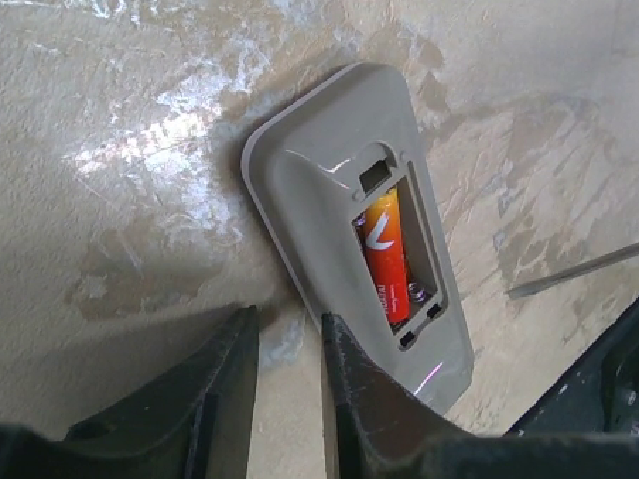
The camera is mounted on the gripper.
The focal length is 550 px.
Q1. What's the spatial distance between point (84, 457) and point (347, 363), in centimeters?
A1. About 6.8 cm

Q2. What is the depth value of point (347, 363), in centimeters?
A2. About 10.4 cm

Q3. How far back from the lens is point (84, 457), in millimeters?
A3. About 40 mm

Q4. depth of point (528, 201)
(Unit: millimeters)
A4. About 231 mm

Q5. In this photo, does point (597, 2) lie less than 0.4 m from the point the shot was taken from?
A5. Yes

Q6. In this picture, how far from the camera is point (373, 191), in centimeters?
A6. About 13.9 cm

